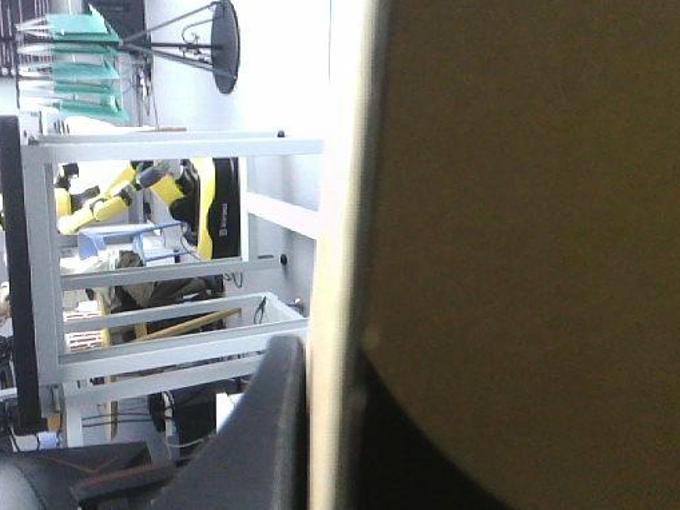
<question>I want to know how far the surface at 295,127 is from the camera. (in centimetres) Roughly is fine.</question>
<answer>256 centimetres</answer>
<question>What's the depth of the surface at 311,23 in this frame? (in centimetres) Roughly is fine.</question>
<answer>236 centimetres</answer>
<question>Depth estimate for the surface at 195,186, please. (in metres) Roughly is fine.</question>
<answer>3.50 metres</answer>
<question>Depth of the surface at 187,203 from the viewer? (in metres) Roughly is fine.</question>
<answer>3.58 metres</answer>
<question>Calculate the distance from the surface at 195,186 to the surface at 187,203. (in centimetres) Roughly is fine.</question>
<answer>13 centimetres</answer>
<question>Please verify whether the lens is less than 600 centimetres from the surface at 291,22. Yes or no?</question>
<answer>yes</answer>
